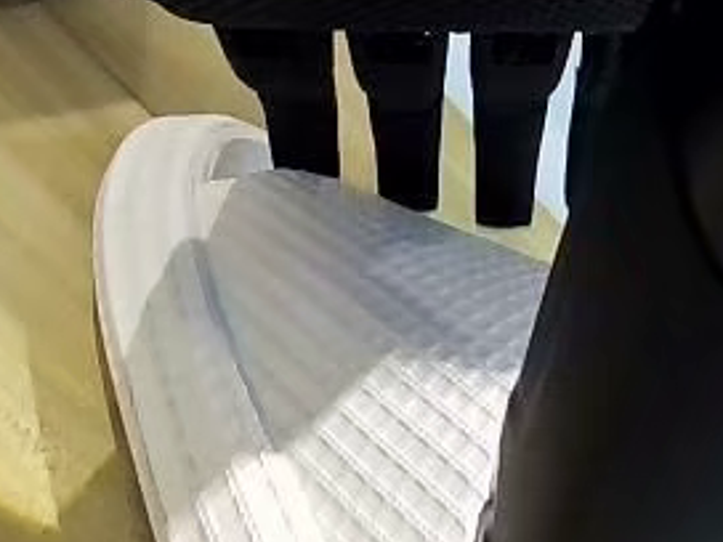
estimated depth of the point at (657,187) (cm) = 5.4
the point at (17,22) distance to camera (cm) = 20.0
true distance the point at (17,22) to the point at (657,187) (cm) = 18.6
line length the point at (131,423) to the point at (665,445) (cm) = 8.1
nearer item, the point at (665,445) vs the point at (415,431) = point at (665,445)
